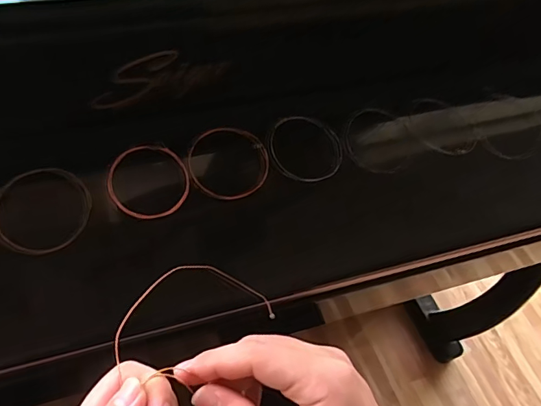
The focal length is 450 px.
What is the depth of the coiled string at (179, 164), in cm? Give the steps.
Edge pixels: (106, 182), (190, 182)
Physical span ≈ 7.4 cm
Span in the image = 190 − 106 = 84 px
Depth = focal length × physical span / span in the image = 450 × 7.4 / 84 = 39.6 cm
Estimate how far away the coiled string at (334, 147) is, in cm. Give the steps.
Edge pixels: (268, 148), (342, 148)
Physical span ≈ 7.2 cm
Span in the image = 342 − 268 = 74 px
Depth = focal length × physical span / span in the image = 450 × 7.2 / 74 = 43.8 cm
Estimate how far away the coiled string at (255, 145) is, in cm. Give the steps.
Edge pixels: (186, 164), (269, 164)
Physical span ≈ 7.6 cm
Span in the image = 269 − 186 = 83 px
Depth = focal length × physical span / span in the image = 450 × 7.6 / 83 = 41.2 cm
